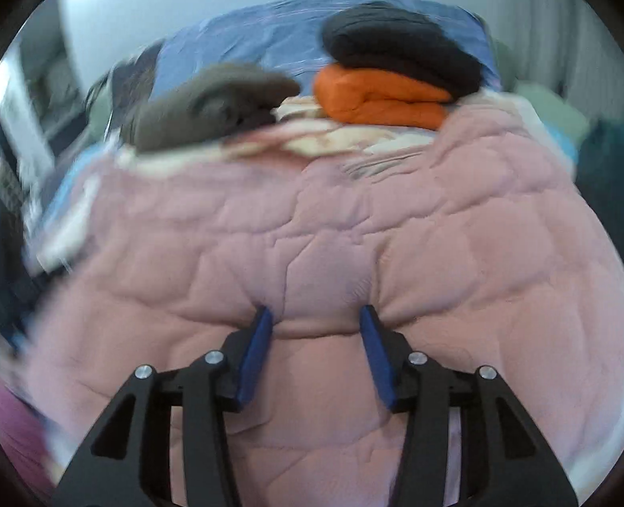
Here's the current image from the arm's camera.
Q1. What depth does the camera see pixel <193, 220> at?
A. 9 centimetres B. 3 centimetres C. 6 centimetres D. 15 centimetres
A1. D. 15 centimetres

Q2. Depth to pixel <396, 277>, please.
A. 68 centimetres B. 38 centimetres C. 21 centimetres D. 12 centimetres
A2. D. 12 centimetres

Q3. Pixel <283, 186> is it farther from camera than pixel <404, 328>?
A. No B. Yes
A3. B. Yes

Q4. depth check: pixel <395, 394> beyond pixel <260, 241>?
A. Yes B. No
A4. B. No

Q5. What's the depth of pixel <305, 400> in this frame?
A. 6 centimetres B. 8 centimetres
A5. B. 8 centimetres

